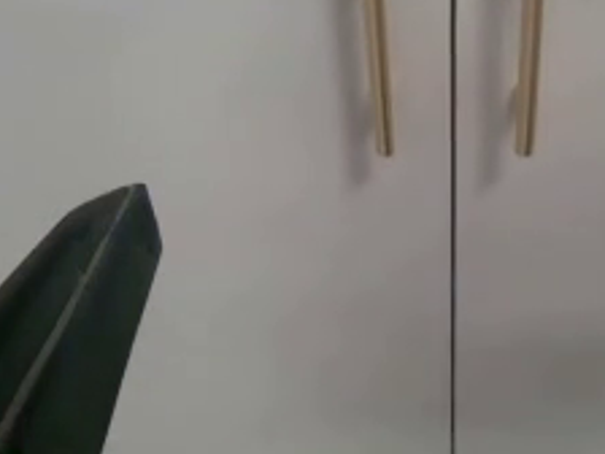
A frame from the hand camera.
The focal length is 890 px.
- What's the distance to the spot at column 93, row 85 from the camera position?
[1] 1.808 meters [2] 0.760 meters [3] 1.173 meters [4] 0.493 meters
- [4]
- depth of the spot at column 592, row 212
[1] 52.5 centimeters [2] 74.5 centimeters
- [1]
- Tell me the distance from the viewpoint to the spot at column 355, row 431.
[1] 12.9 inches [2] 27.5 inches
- [2]
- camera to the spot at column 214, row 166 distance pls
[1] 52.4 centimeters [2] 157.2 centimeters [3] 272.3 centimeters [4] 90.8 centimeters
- [1]
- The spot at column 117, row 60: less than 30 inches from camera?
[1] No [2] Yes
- [2]
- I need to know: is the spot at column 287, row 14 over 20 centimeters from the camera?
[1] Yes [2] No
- [1]
